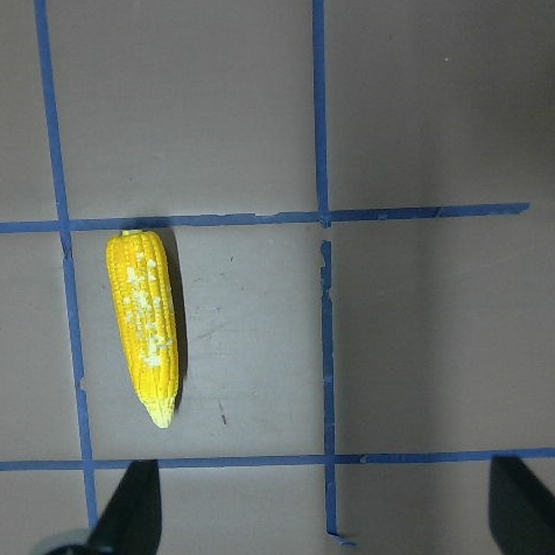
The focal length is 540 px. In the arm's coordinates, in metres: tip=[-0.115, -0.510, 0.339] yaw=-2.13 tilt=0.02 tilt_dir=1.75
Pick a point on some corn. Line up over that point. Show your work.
Corn: at (137, 257)
Spot straight below the gripper: (299, 293)
Offset right in the image ≈ -0.136 m
Offset up in the image ≈ 0.040 m
Image right, in the arm's axes = (cos(yaw), sin(yaw)) = (cos(-2.13), sin(-2.13)) = (-0.531, -0.848)
Image up, in the arm's axes = (-sin(yaw), cos(yaw)) = (0.848, -0.531)
Move = offset right × image right + offset up × image up = -0.136 × (-0.531, -0.848) + 0.040 × (0.848, -0.531) = (0.106, 0.094) m
Target = tip + move = (-0.115, -0.510) + (0.106, 0.094) = (-0.009, -0.416) m
Distance to move = √(0.106² + 0.094²) = 0.142 m
Already lined up (within 0.02 m)? 0.142 ≥ 0.02, so no
